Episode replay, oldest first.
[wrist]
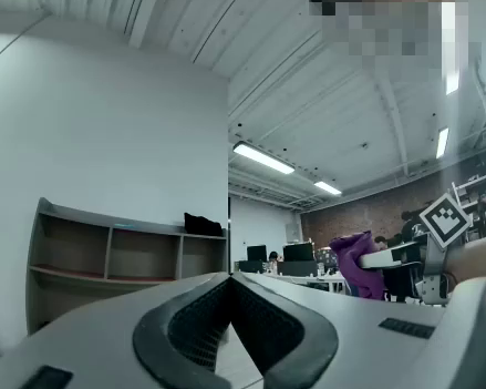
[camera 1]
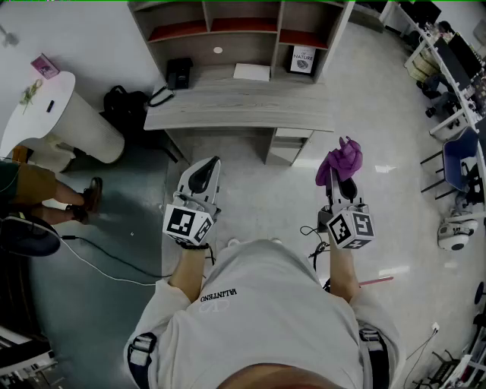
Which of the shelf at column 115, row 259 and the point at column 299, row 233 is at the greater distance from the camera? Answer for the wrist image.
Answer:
point at column 299, row 233
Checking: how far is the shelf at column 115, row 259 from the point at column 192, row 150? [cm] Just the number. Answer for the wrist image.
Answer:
79.5
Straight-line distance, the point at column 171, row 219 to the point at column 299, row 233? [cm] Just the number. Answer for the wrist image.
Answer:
520.9
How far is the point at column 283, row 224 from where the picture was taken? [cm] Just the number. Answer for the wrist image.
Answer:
519.6
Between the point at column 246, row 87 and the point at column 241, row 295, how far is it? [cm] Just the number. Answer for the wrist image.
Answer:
197.7
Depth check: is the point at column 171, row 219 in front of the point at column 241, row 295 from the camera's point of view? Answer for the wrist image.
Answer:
No.
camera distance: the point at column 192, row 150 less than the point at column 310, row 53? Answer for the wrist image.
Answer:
Yes.
